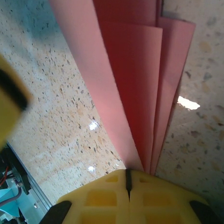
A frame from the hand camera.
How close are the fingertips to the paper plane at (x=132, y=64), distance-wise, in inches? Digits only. 2.3
